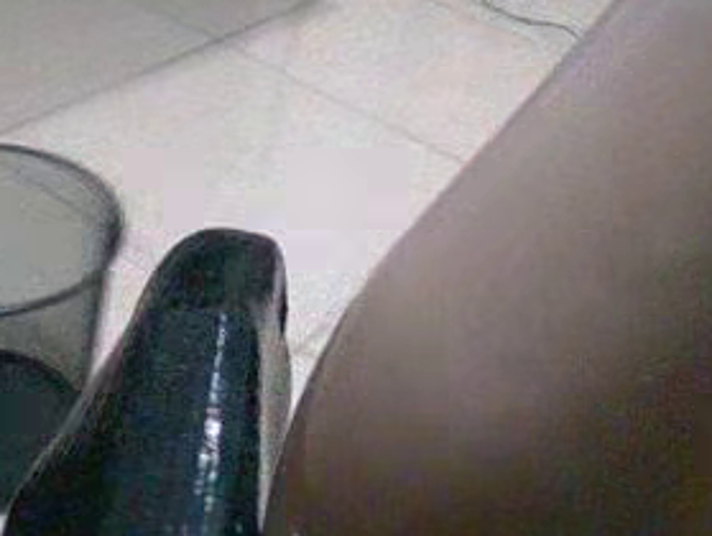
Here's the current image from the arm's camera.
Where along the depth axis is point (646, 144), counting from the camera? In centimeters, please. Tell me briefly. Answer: The distance from the camera to point (646, 144) is 7 cm.
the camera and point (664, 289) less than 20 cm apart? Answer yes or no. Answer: yes
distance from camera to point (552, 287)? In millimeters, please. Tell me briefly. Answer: Measured from the camera, point (552, 287) is 70 mm away.
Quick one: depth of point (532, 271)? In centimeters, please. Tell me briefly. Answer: In camera coordinates, point (532, 271) has a depth of 7 cm.
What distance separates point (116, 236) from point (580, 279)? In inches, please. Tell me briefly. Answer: The distance from point (116, 236) to point (580, 279) is 30 in.
